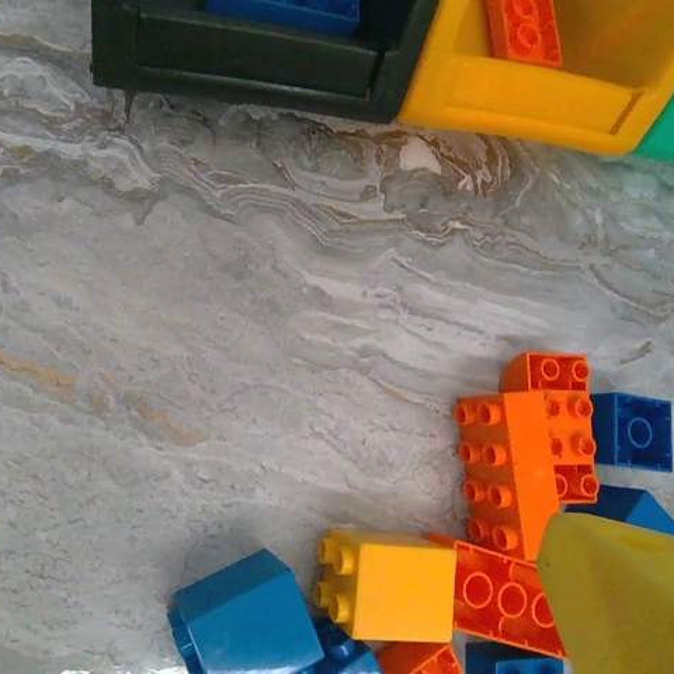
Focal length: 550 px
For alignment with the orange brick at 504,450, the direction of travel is right.
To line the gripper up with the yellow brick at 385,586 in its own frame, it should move 4.3 centimeters to the right and 8.8 centimeters down.
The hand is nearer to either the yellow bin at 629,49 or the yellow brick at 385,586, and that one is the yellow brick.
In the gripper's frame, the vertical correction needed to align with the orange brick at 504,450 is 6.0 centimeters down.
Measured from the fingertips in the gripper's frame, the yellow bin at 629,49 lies 16.4 centimeters to the right, 8.3 centimeters up and 21.0 centimeters forward.
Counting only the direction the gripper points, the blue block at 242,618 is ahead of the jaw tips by 5.2 centimeters.
